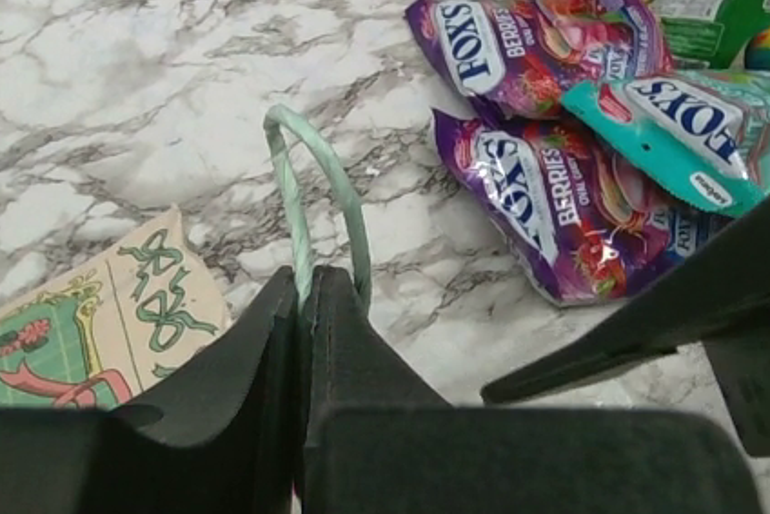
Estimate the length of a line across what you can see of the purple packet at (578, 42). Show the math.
True span: about 14.1 cm
Opposite edges: (435, 66), (657, 29)
Span in pixels = sqrt((657 - 435)^2 + (66 - 29)^2) = 225 px
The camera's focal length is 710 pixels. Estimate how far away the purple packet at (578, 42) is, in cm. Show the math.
Distance from the camera = focal length * true span / span in pixels = 710 * 14.1 / 225 = 44.5 cm
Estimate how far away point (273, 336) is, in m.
0.102
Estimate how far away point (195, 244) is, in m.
0.410
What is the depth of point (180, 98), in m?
0.475
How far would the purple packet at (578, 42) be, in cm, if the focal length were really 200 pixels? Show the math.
Distance from the camera = focal length * true span / span in pixels = 200 * 14.1 / 225 = 12.5 cm
